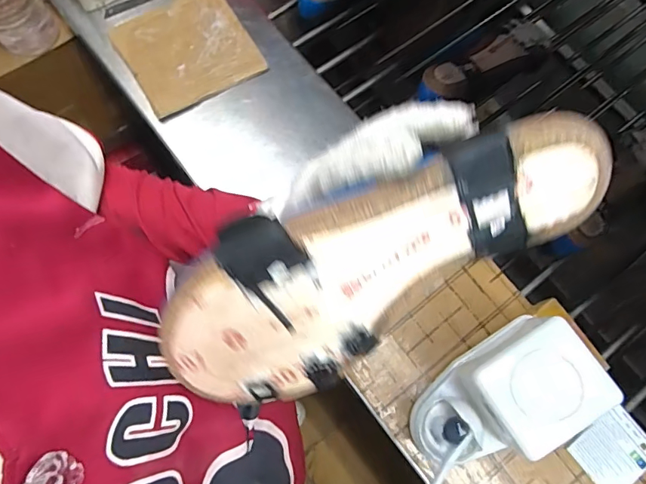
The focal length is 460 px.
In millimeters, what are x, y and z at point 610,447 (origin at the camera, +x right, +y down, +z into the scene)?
(333, 238, 527)

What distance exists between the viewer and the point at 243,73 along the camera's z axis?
0.653 meters

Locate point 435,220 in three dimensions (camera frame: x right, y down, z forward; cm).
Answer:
(5.1, -1.0, 20.6)

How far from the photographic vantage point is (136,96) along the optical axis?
0.639 m

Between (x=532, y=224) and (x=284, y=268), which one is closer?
(x=284, y=268)

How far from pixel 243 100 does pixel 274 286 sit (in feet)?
1.694

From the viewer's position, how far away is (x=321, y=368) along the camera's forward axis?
0.218 meters

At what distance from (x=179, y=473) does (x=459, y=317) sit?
1.342ft

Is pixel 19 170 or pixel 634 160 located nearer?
pixel 19 170

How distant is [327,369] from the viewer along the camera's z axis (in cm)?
21.9

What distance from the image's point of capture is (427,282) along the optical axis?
0.728ft

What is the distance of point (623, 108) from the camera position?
116.1 cm

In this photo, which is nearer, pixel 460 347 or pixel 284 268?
pixel 284 268

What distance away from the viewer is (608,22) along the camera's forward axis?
1.020 m

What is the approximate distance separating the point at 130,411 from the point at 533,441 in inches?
14.40

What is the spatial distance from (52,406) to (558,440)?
41.6 centimetres

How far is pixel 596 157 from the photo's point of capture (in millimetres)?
211

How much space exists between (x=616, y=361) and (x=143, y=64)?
1.027m

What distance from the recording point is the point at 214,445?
27.7 centimetres

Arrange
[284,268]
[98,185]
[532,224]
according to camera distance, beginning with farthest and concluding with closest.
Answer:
[98,185] → [532,224] → [284,268]

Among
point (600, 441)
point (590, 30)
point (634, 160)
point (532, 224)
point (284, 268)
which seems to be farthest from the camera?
point (590, 30)

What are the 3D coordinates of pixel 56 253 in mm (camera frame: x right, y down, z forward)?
(-134, 6, 229)

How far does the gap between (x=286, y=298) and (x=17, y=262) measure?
0.122 m
